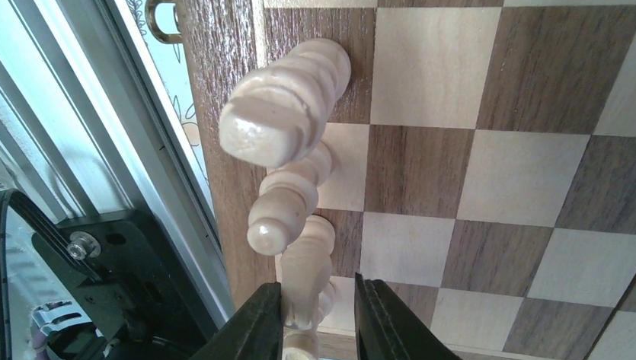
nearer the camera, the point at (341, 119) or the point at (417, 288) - The point at (341, 119).
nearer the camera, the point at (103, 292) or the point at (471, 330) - The point at (471, 330).
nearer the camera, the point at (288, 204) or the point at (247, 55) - The point at (288, 204).
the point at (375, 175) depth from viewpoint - 104 millimetres.
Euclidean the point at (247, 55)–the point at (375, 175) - 53 millimetres.
